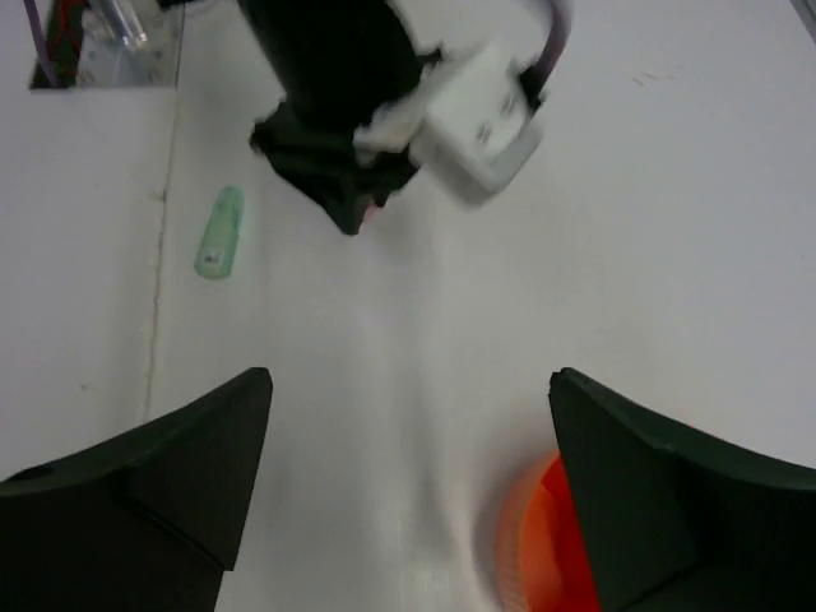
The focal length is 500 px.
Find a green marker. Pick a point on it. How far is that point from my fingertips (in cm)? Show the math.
Where the fingertips would meet: pixel (407, 385), depth ≈ 14.9 cm
Green marker: pixel (219, 242), depth ≈ 40.3 cm
Ahead = object depth − fingertip depth = 40.3 − 14.9 = 25.4 cm
Right of the fingertips ≈ -15.6 cm
Down from the fingertips ≈ -7.8 cm
Straight-line distance = √(ahead² + right² + down²) = √(25.4² + (-15.6)² + (-7.8)²) = 30.8 cm
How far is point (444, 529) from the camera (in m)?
0.34
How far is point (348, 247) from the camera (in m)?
0.42
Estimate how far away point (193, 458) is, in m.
0.10
